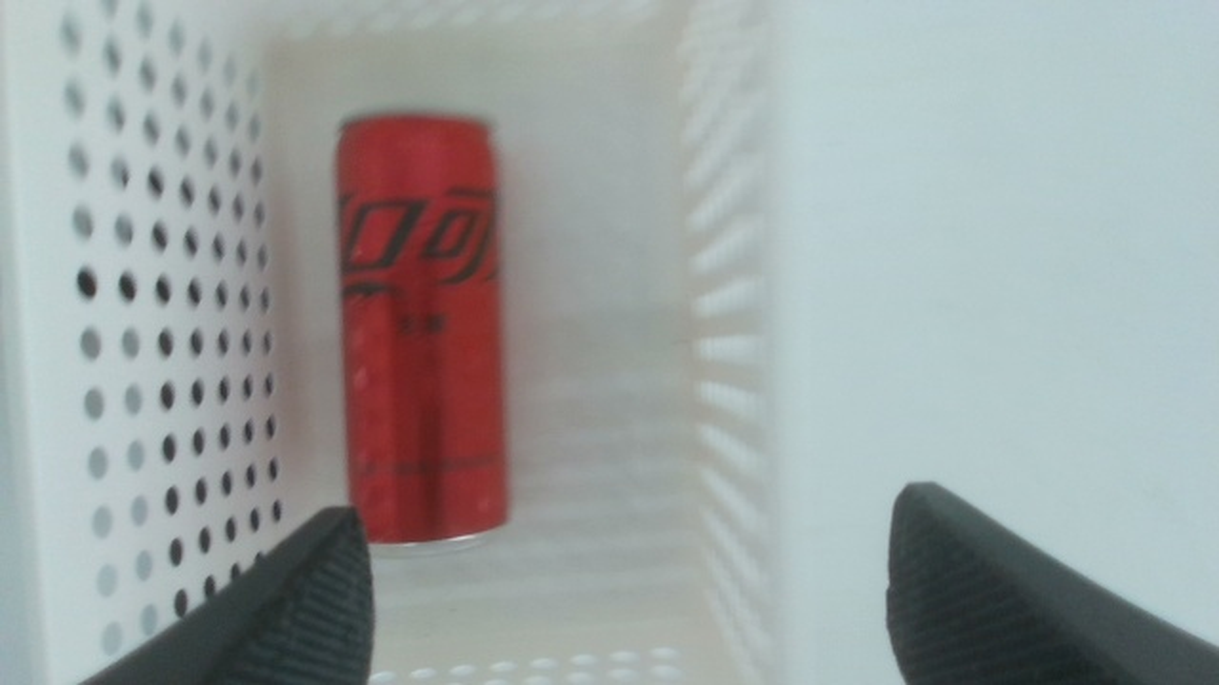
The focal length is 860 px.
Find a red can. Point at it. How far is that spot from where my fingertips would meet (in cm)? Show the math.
Where the fingertips would meet: pixel (645, 552), depth ≈ 11.9 cm
Red can: pixel (421, 324), depth ≈ 26.1 cm
Ahead = object depth − fingertip depth = 26.1 − 11.9 = 14.2 cm
Right of the fingertips ≈ -6.3 cm
Down from the fingertips ≈ -3.5 cm
Distance = √(ahead² + right² + down²) = √(14.2² + (-6.3)² + (-3.5)²) = 15.9 cm
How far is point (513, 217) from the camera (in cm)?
30.7
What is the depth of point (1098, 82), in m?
0.337
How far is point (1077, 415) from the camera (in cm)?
33.4
